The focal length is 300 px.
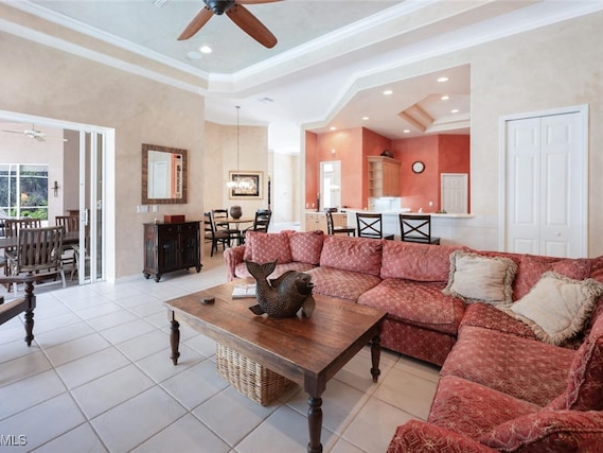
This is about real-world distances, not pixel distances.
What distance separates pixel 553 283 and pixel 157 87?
5.59 metres

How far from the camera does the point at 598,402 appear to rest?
834 millimetres

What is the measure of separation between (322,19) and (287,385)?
408cm

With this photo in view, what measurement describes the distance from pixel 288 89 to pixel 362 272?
397 cm

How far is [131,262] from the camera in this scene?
4.65 metres

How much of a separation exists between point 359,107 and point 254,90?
2.13 meters

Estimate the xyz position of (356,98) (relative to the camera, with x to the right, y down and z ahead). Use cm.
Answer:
(99, -234, 546)

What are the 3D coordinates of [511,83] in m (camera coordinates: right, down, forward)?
(2.66, -1.82, 3.87)

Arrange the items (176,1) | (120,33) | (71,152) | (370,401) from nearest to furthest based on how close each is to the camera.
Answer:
(370,401) → (176,1) → (120,33) → (71,152)

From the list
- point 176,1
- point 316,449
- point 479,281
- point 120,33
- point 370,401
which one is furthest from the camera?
point 120,33

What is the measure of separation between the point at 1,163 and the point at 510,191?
436 inches

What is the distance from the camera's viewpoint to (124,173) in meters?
4.47

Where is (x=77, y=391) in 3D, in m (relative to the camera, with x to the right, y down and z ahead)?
(-1.51, 1.11, 1.96)

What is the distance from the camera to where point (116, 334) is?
110 inches

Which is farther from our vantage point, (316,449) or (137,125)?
(137,125)

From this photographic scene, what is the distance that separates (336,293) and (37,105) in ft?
14.0

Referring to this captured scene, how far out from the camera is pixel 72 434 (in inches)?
63.4

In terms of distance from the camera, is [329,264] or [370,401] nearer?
[370,401]

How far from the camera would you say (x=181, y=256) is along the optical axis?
4949mm

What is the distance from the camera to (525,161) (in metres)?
3.87

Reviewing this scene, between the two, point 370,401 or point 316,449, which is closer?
point 316,449

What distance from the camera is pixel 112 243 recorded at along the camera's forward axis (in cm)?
445

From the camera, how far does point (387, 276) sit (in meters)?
3.14
